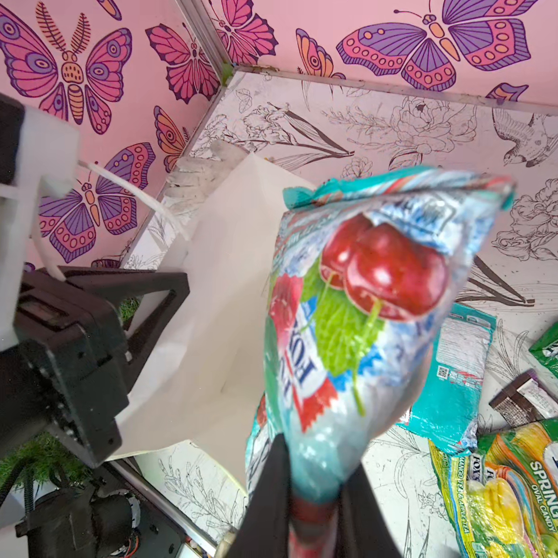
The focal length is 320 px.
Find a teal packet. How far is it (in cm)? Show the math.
Pixel: (440, 417)
Edge pixels: (433, 442), (489, 315)
Size in pixels = sqrt((489 - 433)^2 + (442 - 315)^2) = 139 px
Real size ≈ 16.5 cm
Distance from the camera = focal length * real size / size in pixels = 320 * 16.5 / 139 = 38.0 cm
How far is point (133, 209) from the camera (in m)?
0.659
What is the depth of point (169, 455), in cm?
46.2
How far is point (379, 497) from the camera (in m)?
0.379
